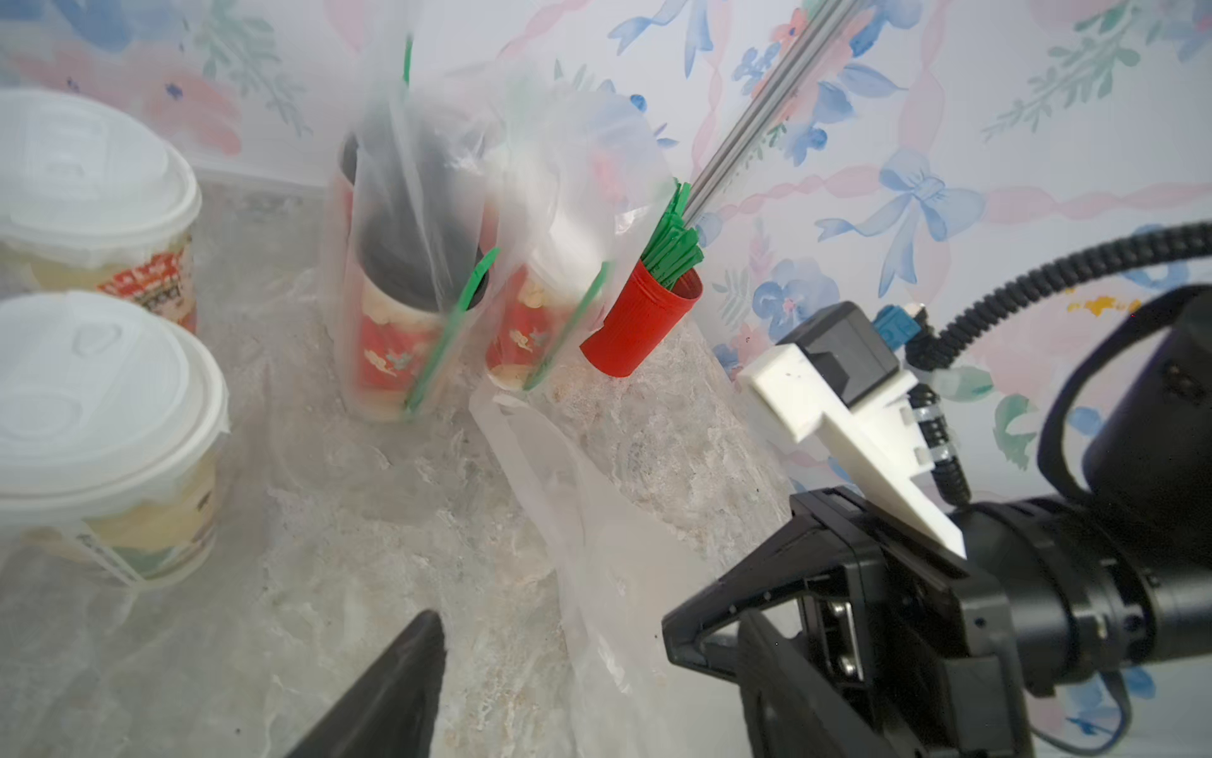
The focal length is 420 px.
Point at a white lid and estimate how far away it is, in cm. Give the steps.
Pixel: (98, 187)
Opposite edges: (100, 103), (100, 266)
Size in the image = 266 − 103 = 163 px
Physical size ≈ 8.5 cm
Distance = focal length × physical size ÷ size in the image = 420 × 8.5 ÷ 163 = 21.9 cm
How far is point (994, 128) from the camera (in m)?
0.53
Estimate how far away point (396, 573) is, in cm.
34.1
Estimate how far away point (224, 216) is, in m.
0.42
